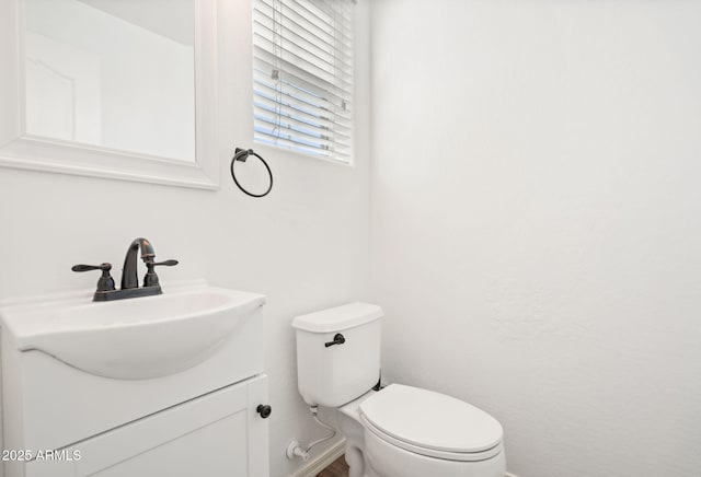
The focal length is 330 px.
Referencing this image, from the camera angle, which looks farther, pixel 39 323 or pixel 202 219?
pixel 202 219

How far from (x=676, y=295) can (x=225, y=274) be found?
1447mm

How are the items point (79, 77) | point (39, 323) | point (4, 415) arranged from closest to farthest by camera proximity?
point (39, 323), point (4, 415), point (79, 77)

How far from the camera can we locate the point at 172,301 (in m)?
0.89

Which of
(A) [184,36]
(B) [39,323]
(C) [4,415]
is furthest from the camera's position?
(A) [184,36]

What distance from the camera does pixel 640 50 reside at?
1.08 m

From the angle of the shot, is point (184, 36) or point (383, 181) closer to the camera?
point (184, 36)

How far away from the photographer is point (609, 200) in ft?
3.70

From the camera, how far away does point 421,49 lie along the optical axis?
1.57 meters

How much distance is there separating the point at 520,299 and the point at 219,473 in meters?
1.16

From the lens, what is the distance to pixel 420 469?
0.95 metres

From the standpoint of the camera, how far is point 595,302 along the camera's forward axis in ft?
3.79

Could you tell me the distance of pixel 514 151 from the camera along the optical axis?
1.32 metres

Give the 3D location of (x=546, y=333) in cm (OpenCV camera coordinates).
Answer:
(74, 36, 125)

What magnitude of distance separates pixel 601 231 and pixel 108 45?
164 centimetres

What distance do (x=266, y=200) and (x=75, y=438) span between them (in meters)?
0.86

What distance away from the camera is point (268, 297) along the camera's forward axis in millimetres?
1254

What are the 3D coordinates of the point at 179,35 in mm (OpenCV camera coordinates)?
(-538, -637, 1034)

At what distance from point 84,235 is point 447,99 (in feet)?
4.72

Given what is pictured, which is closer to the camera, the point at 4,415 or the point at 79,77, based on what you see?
the point at 4,415

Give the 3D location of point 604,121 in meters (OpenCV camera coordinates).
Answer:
(0.88, -0.40, 1.14)

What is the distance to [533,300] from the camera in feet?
4.18

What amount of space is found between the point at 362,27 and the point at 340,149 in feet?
2.20
